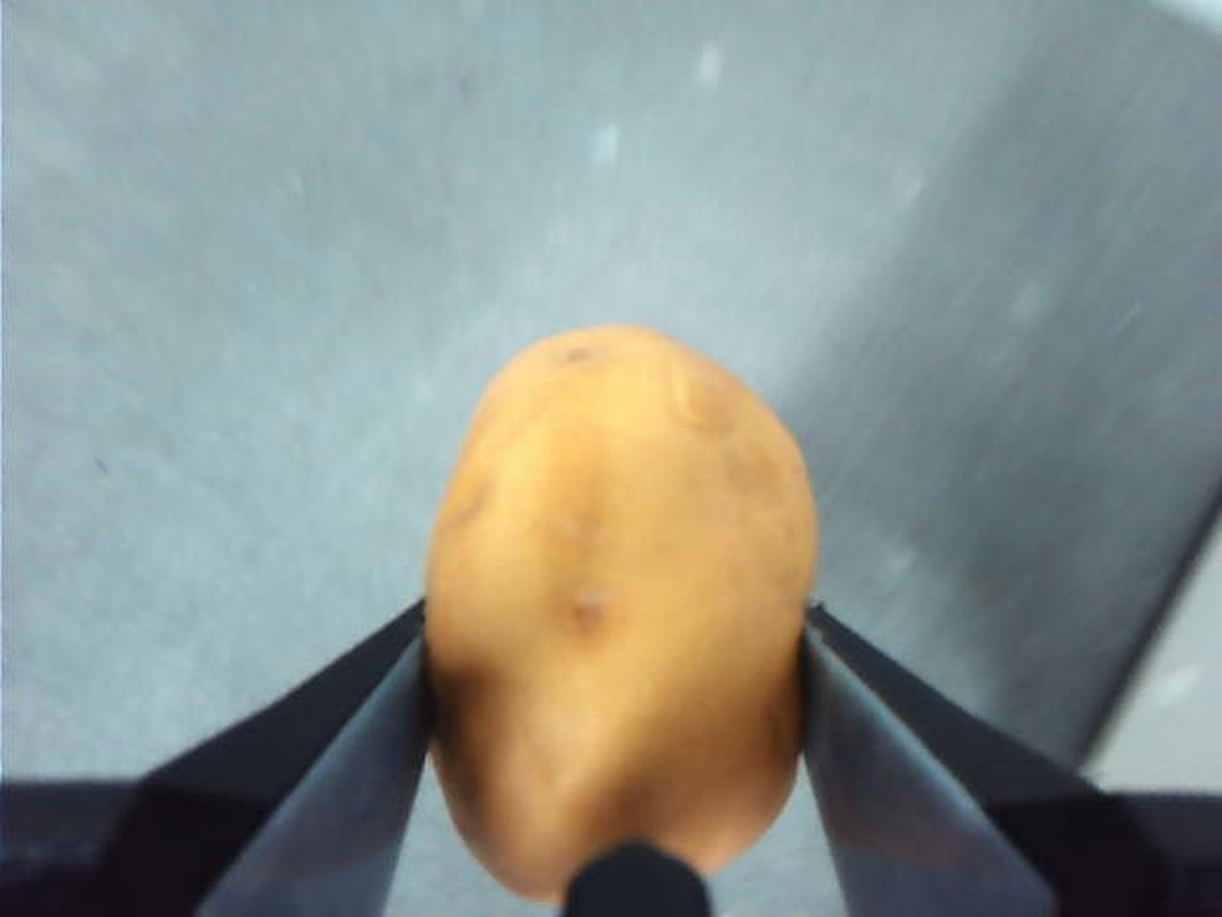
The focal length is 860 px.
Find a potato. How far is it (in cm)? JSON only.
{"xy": [625, 535], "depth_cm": 10.1}
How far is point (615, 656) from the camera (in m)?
0.10
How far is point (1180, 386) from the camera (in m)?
0.39
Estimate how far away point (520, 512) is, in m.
0.10
